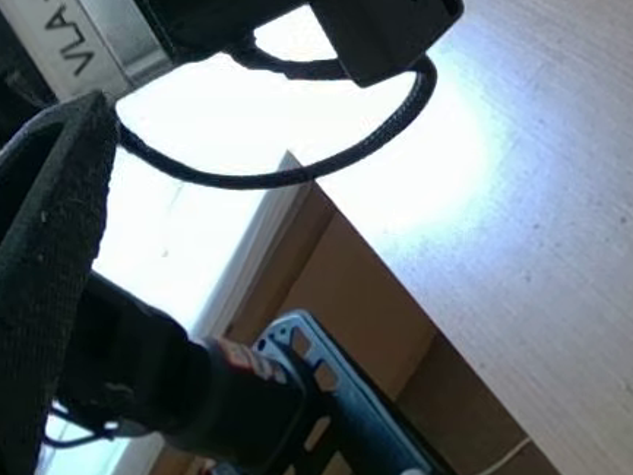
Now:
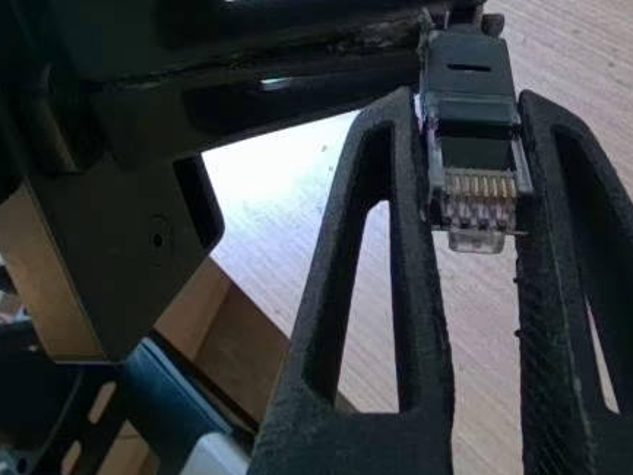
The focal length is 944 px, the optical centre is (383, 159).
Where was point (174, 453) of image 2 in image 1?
out of view
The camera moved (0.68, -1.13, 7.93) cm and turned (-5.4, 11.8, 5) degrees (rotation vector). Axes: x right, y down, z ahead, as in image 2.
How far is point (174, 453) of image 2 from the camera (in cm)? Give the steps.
Same point in image 1: out of view, so can't triangulate
Depth ≈ 59.2 cm
